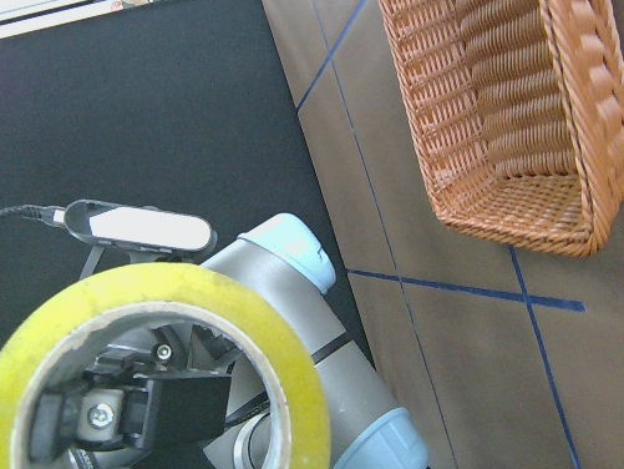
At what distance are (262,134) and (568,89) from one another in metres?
1.090

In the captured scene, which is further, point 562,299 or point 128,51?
point 128,51

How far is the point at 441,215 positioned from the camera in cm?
58.0

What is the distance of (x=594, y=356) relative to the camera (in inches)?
18.66

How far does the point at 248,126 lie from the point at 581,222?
42.26 inches

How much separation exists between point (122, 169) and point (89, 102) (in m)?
0.169

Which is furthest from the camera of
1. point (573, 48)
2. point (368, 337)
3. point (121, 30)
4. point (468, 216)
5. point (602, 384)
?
point (121, 30)

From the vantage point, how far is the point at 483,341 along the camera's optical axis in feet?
2.129

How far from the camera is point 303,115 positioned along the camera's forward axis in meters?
1.128

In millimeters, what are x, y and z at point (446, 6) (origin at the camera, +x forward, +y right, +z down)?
(529, 124, -210)

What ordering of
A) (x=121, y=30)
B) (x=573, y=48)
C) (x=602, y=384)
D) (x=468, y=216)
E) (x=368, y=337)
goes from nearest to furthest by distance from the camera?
(x=573, y=48) < (x=602, y=384) < (x=468, y=216) < (x=368, y=337) < (x=121, y=30)

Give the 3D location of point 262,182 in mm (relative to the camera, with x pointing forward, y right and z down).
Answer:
(1389, -121, -126)

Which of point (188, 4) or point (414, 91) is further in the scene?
point (188, 4)

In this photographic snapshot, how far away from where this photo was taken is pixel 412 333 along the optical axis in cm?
85.8

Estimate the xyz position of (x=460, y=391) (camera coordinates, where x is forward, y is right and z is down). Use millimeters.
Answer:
(749, 188, 198)

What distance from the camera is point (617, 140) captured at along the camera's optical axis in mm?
361

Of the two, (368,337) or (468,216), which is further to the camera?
(368,337)

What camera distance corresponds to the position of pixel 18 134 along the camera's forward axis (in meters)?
1.269

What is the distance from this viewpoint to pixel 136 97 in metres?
1.320

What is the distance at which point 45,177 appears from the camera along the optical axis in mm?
1284

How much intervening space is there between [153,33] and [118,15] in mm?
88

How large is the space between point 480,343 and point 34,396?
529 millimetres

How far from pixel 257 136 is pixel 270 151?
0.161ft
